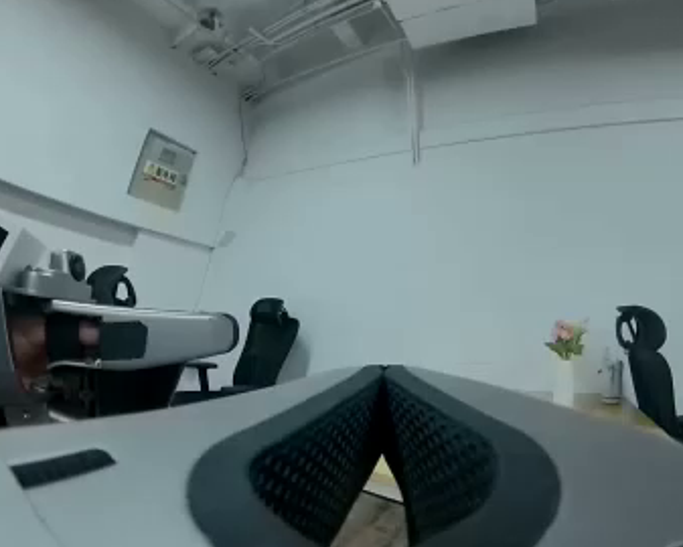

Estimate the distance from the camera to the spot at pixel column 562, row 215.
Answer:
1.30 metres
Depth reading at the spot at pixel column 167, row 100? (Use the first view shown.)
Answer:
2.18 metres
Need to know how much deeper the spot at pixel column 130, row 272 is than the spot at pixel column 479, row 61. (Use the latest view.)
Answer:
0.51 metres
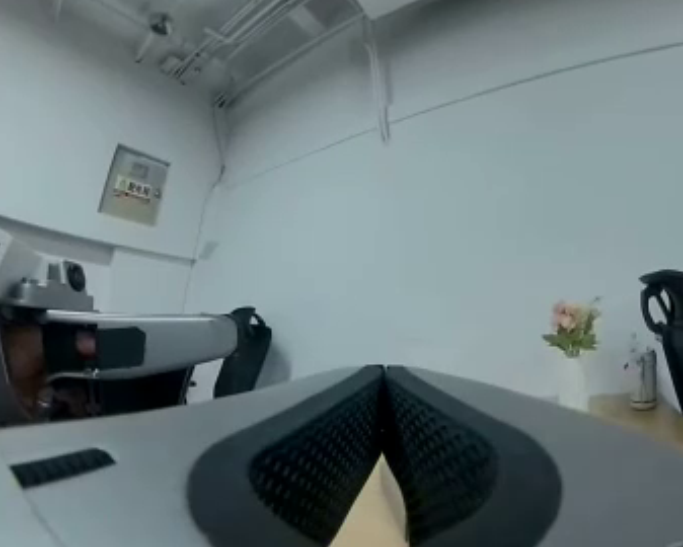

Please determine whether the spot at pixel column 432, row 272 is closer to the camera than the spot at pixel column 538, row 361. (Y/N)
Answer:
N
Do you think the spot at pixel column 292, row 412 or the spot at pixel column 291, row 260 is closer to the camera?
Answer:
the spot at pixel column 292, row 412
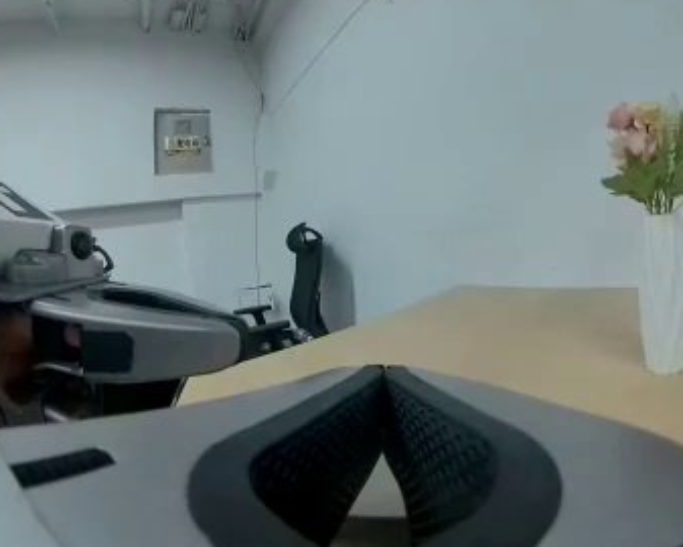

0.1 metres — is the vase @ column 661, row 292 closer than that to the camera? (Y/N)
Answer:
N
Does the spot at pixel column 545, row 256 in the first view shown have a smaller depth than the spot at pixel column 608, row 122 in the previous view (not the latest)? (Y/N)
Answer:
N
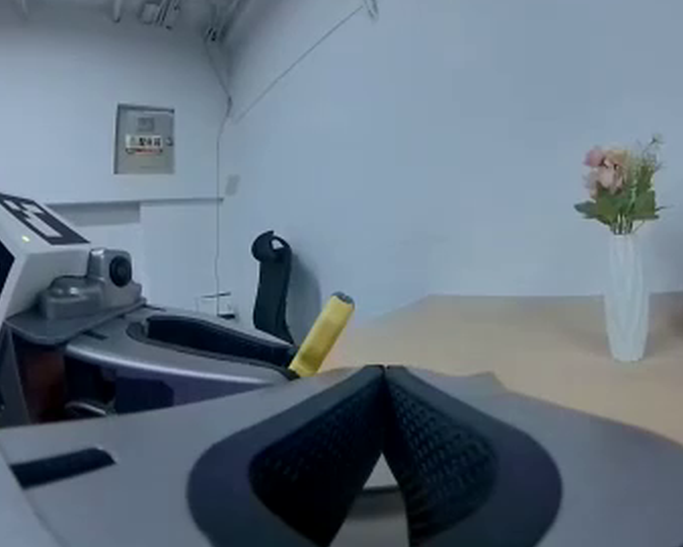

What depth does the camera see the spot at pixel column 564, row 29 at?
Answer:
0.58 metres
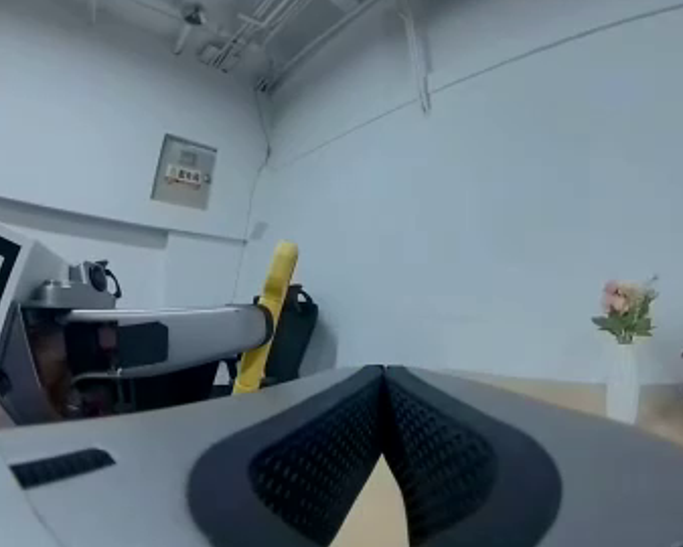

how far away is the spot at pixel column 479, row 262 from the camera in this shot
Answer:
1.22 metres
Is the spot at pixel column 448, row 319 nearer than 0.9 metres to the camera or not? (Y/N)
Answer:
N
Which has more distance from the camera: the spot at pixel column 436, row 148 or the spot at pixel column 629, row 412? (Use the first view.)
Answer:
the spot at pixel column 436, row 148
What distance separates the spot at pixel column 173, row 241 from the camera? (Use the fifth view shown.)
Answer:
2.35 metres
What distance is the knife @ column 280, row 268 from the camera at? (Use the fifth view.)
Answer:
0.18 metres
